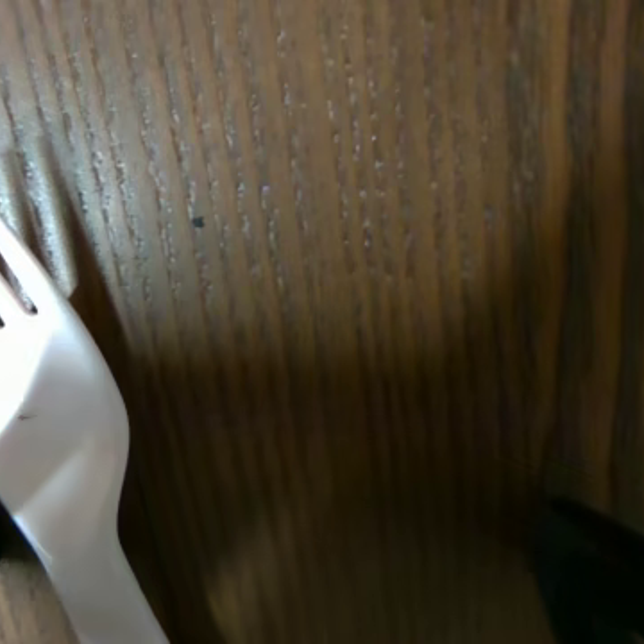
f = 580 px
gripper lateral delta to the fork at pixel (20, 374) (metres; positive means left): 0.034
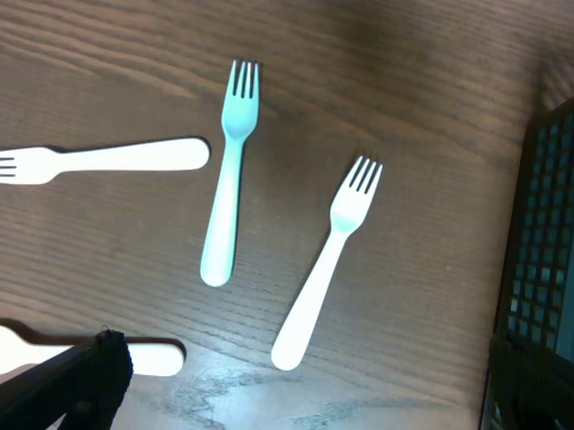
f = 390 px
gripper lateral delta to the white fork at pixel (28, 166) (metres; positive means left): 0.199
